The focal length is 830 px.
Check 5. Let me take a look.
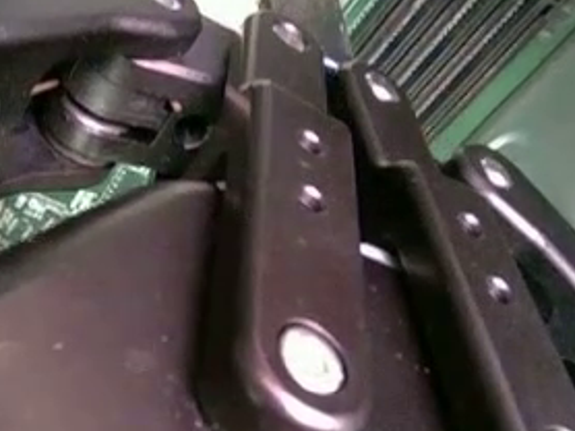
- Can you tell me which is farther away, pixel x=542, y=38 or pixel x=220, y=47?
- Pixel x=542, y=38 is the more distant one.
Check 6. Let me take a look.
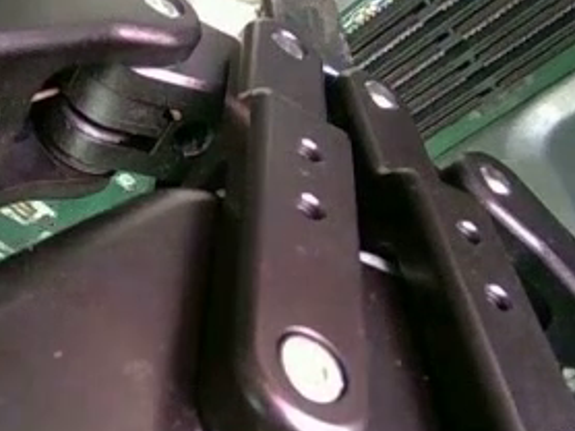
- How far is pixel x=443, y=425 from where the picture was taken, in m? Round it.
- About 0.08 meters from the camera.
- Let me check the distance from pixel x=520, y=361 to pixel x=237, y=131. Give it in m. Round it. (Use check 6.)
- About 0.04 meters.
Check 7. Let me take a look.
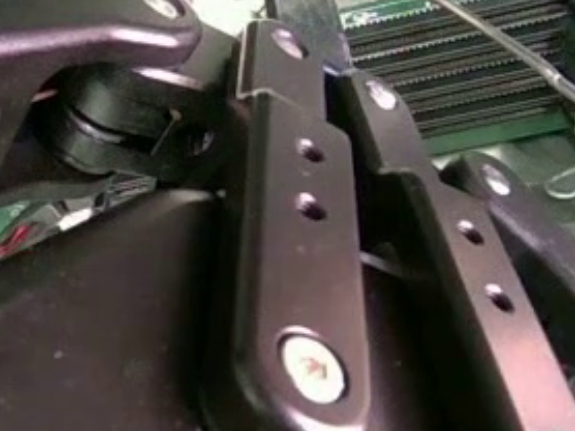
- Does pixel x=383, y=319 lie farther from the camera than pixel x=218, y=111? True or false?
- false
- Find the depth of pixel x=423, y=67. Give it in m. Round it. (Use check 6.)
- That's 0.21 meters.
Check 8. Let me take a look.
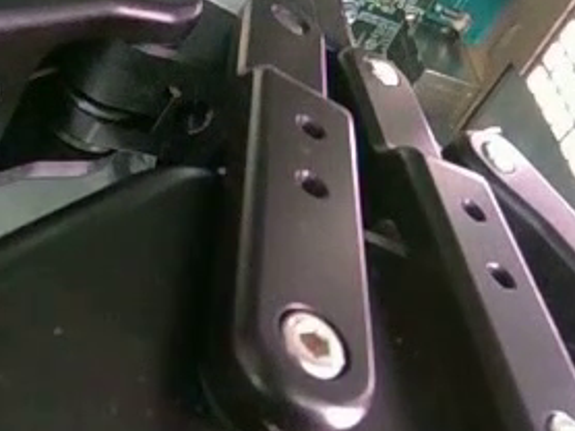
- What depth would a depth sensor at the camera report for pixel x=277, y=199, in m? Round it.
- About 0.08 meters.
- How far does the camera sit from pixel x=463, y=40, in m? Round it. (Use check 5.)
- It's roughly 0.21 meters from the lens.
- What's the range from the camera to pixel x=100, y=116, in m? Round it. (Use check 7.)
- I'd estimate 0.11 meters.
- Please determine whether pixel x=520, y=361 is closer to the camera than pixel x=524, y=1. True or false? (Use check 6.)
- true
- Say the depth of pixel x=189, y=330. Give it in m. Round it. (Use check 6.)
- Estimated at 0.07 meters.
